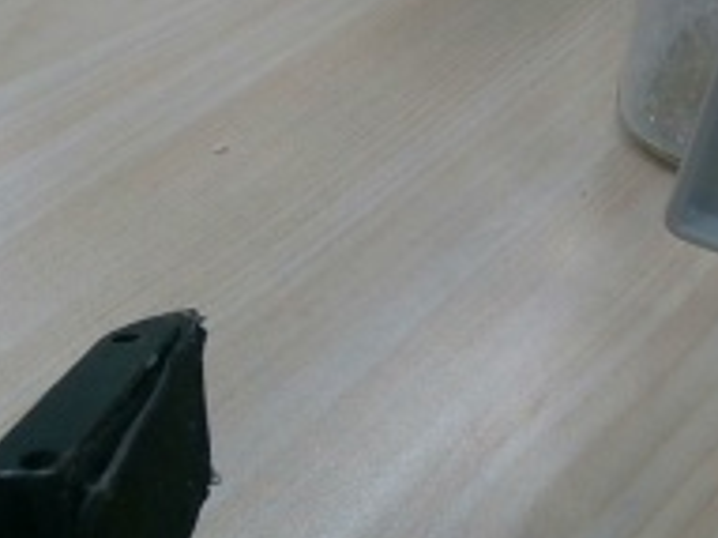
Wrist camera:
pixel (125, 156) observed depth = 20 cm
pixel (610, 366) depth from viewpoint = 15 cm
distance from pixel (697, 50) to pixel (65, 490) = 14 cm
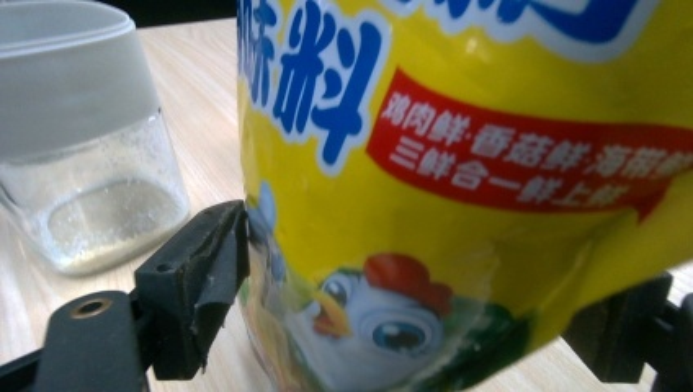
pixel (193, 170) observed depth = 25 cm
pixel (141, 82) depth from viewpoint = 15 cm
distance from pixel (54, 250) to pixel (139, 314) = 14 cm
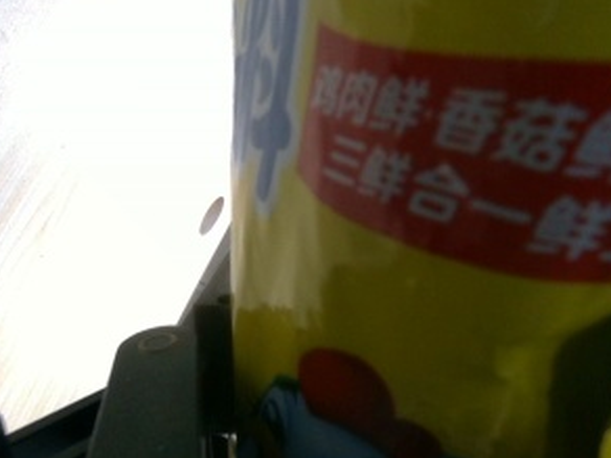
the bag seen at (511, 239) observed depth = 5 cm
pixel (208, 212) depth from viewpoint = 57 cm
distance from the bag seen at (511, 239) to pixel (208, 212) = 54 cm
